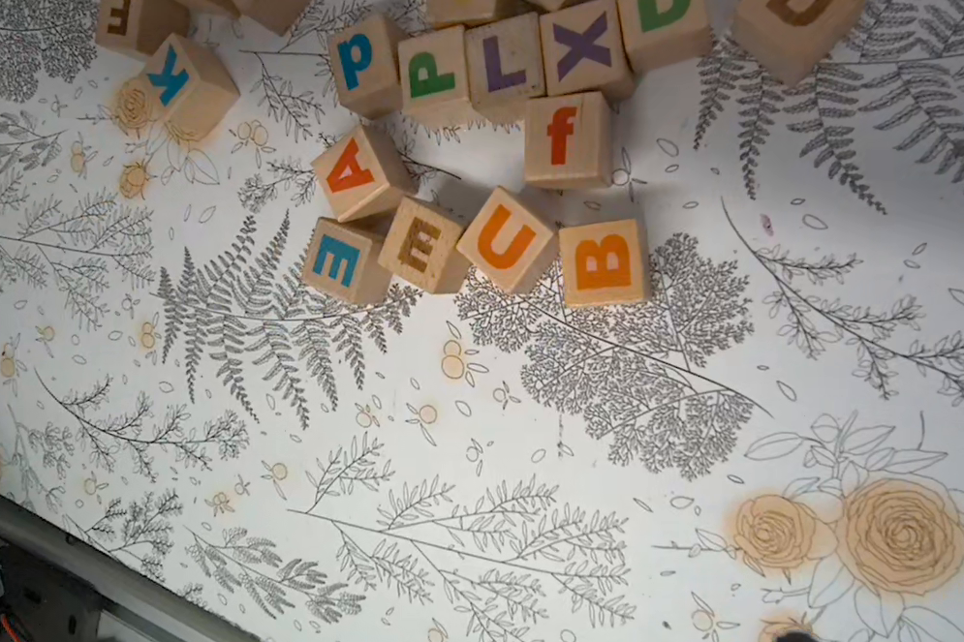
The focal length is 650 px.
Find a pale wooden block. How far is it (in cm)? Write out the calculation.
Location: (602, 250)
Endpoints: (562, 266), (647, 259)
Size in pixels = √((647 - 562)² + (266 - 259)²) = 85 px
True size ≈ 3.0 cm
Depth = focal length × true size / size in pixels = 650 × 3.0 / 85 = 22.9 cm
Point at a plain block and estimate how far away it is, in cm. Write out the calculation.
Location: (563, 124)
Endpoints: (524, 142), (611, 140)
Size in pixels = √((611 - 524)² + (142 - 140)²) = 87 px
True size ≈ 3.2 cm
Depth = focal length × true size / size in pixels = 650 × 3.2 / 87 = 23.9 cm
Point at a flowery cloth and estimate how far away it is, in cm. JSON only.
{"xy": [912, 439], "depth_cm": 23.1}
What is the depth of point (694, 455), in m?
0.258
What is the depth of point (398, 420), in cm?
30.5
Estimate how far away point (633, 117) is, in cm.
26.4
